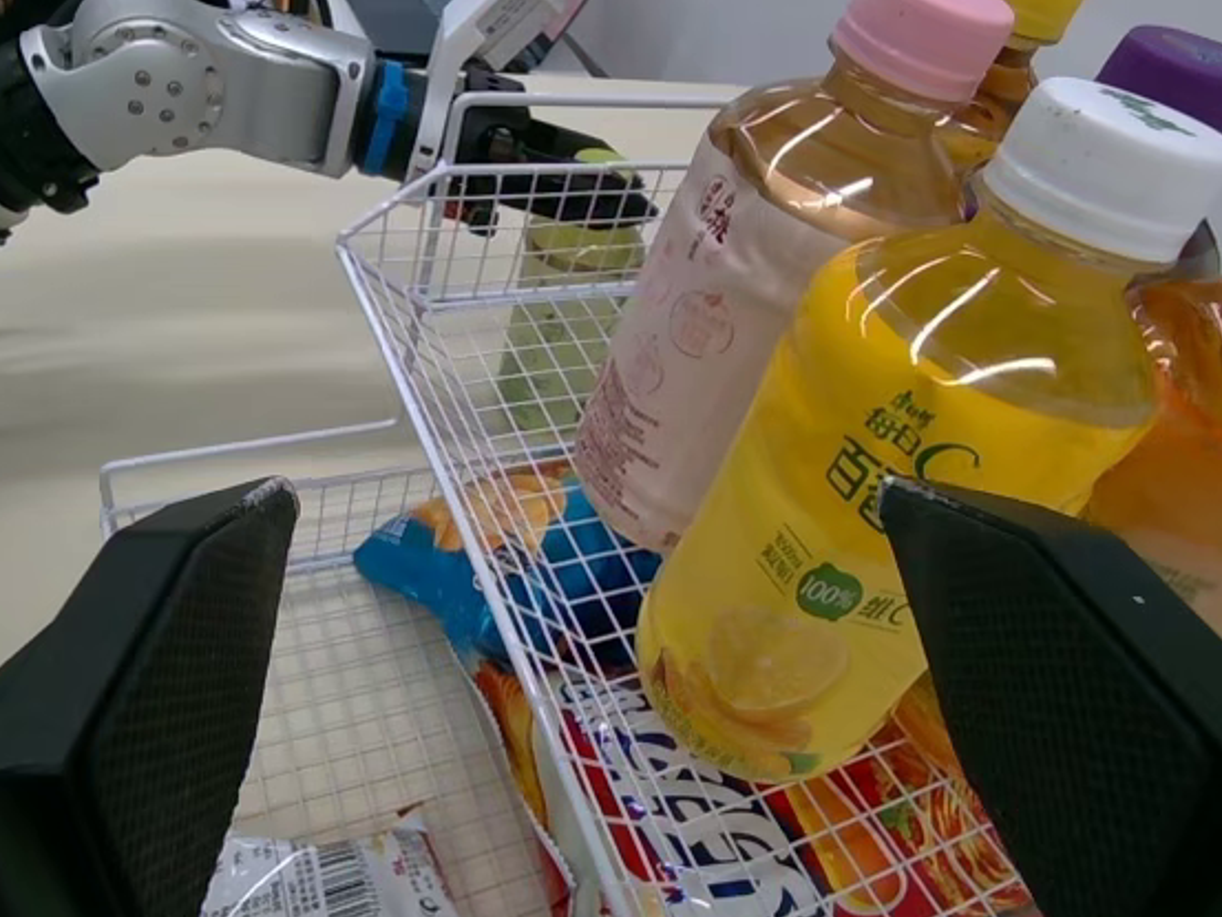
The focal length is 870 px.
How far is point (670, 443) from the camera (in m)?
0.244
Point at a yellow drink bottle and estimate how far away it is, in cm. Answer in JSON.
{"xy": [968, 354], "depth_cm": 14.2}
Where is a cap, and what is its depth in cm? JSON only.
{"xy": [924, 27], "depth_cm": 17.3}
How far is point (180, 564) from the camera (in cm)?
7.1
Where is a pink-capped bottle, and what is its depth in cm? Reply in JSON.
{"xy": [825, 164], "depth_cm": 19.1}
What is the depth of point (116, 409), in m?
0.438
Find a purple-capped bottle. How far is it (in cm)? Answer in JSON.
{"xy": [1178, 67], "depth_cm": 18.8}
